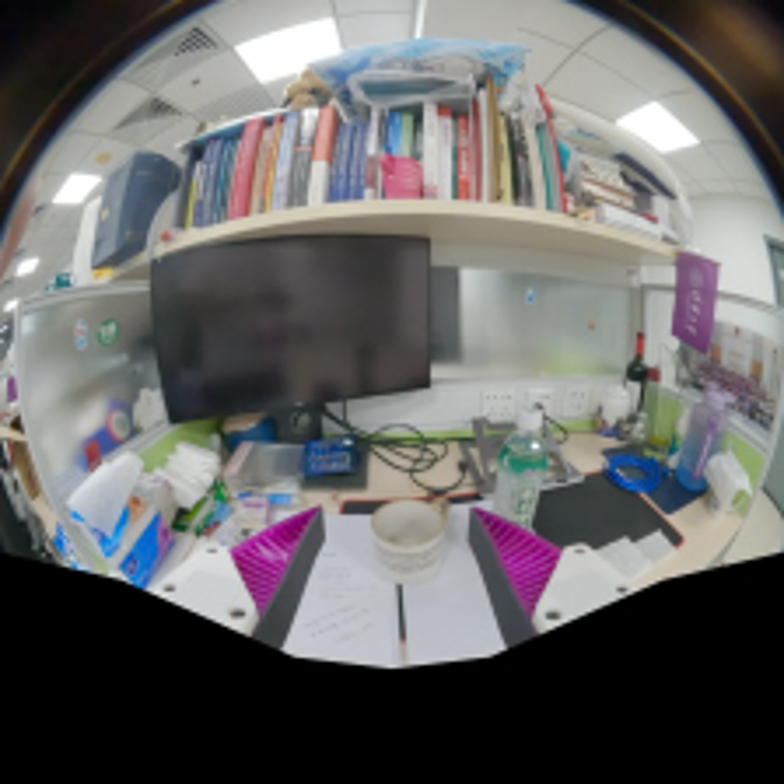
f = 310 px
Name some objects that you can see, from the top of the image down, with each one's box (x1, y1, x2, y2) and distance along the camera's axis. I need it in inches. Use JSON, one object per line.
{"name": "book", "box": [420, 102, 441, 200], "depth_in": 14.7}
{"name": "book", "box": [308, 105, 340, 206], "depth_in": 16.8}
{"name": "book", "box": [290, 108, 318, 206], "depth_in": 16.1}
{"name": "book", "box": [273, 108, 301, 210], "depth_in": 15.8}
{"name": "book", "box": [438, 108, 455, 200], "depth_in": 15.3}
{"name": "book", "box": [364, 108, 382, 200], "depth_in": 16.5}
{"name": "black computer monitor", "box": [150, 234, 430, 424], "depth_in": 20.1}
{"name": "dark wine bottle", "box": [626, 332, 648, 413], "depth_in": 24.5}
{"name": "clear plastic bottle", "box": [494, 410, 550, 528], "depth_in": 11.8}
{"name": "beige ceramic cup", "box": [371, 500, 448, 584], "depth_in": 15.7}

